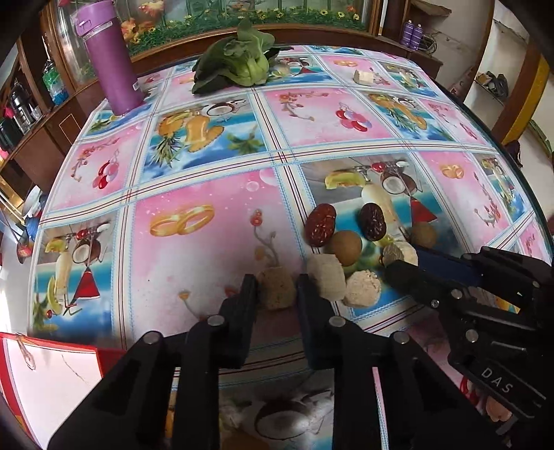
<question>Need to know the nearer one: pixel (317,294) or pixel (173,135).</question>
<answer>pixel (317,294)</answer>
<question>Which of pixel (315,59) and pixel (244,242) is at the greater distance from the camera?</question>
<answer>pixel (315,59)</answer>
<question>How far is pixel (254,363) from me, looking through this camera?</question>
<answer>4.1 inches</answer>
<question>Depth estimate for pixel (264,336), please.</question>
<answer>4.4 inches</answer>
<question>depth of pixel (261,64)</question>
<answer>8.7 inches</answer>
